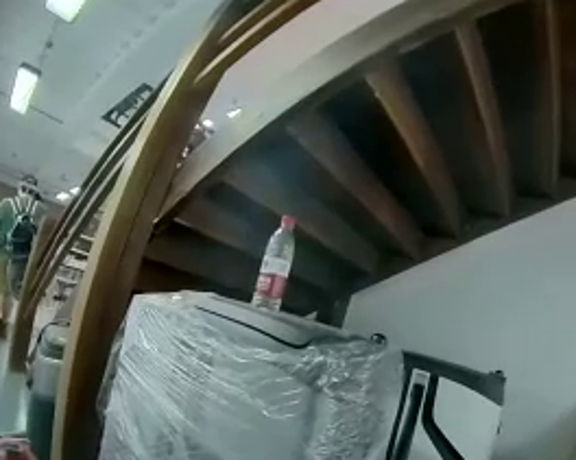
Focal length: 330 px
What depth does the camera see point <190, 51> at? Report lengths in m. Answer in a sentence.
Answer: That's 1.38 m.
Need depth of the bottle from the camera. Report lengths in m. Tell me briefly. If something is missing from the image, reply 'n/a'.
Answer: 0.76 m.
